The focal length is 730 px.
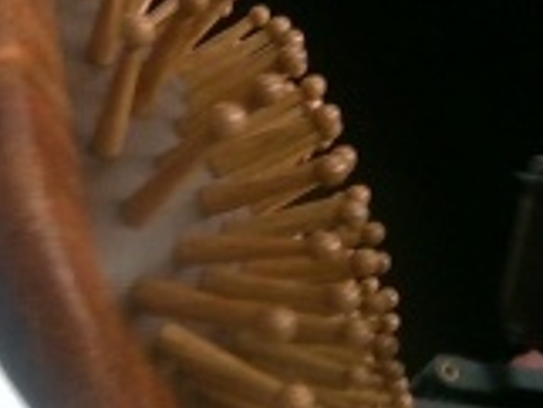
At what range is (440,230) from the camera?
1.147 m

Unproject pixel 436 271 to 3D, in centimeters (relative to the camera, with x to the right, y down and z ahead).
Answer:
(23.7, 9.8, 115.5)

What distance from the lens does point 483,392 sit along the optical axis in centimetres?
21.9

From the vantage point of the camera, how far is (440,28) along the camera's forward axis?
43.33 inches

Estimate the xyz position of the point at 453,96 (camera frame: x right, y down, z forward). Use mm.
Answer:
(255, -157, 1111)

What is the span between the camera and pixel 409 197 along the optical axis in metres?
1.152

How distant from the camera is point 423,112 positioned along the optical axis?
1129 millimetres

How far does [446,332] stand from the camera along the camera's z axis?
1.175 meters

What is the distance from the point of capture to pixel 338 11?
1.143 meters

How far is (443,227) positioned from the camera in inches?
45.02

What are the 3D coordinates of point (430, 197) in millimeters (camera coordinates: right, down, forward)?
(227, -12, 1145)

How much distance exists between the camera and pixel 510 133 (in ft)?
3.599
